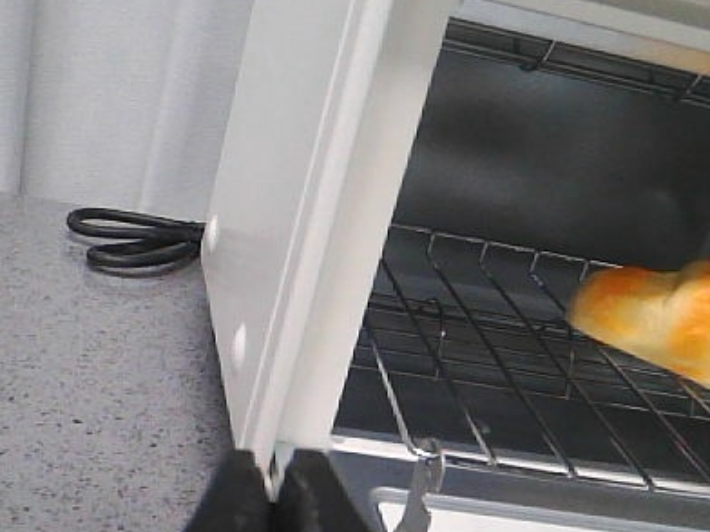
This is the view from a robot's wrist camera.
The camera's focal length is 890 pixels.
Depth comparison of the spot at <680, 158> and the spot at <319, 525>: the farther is the spot at <680, 158>.
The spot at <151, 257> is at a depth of fifty centimetres.
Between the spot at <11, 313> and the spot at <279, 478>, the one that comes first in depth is the spot at <279, 478>.
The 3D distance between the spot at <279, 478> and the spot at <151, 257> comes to forty-one centimetres.
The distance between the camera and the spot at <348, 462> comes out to twenty-eight centimetres.
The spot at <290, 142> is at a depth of twenty-eight centimetres.
